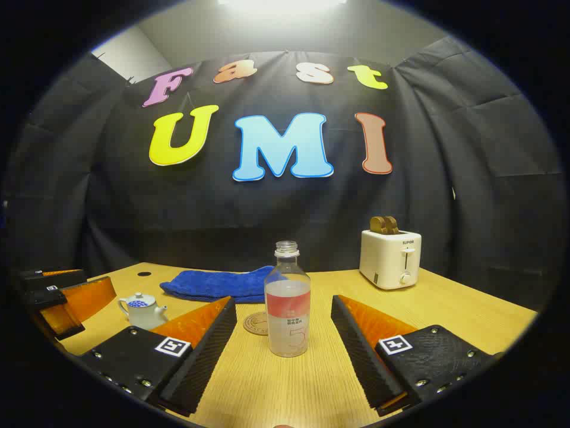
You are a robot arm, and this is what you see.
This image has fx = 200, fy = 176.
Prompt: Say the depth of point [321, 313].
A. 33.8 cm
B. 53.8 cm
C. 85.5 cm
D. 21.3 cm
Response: A

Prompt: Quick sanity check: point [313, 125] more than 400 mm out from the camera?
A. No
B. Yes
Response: B

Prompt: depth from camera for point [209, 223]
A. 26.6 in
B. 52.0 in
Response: A

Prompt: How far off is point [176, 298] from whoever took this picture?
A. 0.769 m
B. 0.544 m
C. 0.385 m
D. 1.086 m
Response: C

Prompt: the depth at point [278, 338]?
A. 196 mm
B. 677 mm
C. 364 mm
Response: A

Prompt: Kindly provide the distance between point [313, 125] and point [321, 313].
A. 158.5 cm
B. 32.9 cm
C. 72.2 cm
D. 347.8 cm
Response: C

